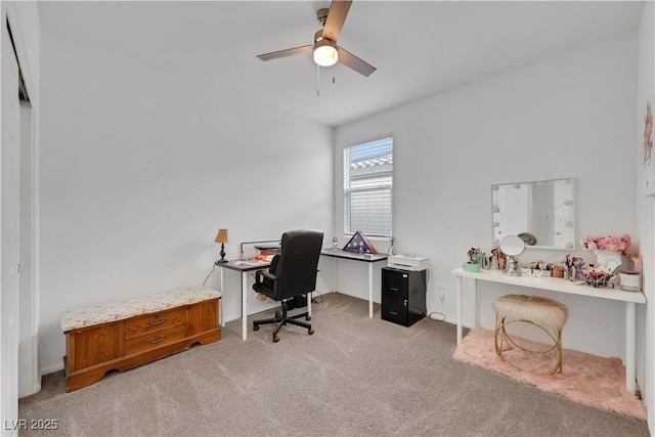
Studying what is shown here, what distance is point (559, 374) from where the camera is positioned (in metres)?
2.30

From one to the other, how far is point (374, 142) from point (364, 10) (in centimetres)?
228

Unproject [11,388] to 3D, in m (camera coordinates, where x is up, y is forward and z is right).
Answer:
(-0.86, 1.46, -1.61)

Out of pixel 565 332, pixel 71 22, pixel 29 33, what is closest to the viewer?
pixel 29 33

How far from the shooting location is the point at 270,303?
402 cm

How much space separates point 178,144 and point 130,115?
49 centimetres

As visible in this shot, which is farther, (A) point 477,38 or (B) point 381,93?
(B) point 381,93

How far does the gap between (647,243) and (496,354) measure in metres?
1.40

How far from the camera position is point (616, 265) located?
7.28ft

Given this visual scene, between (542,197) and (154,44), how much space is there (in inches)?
153

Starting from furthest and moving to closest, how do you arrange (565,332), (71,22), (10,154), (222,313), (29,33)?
(222,313), (565,332), (71,22), (29,33), (10,154)

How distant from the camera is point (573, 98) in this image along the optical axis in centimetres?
263

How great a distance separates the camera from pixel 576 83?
2613 mm

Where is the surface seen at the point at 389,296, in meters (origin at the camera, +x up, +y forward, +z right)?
(-0.95, 3.52, 0.76)

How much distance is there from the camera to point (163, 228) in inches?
119

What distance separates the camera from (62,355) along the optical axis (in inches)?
96.7

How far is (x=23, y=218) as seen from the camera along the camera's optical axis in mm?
2143

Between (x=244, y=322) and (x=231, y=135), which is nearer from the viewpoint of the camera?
(x=244, y=322)

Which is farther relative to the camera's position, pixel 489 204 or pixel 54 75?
pixel 489 204

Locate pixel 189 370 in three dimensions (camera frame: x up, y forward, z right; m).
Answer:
(-1.27, 2.40, -1.15)

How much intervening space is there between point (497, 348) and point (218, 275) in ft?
9.91

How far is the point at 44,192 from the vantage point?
2.38 meters

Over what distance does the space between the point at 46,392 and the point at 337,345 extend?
229 cm
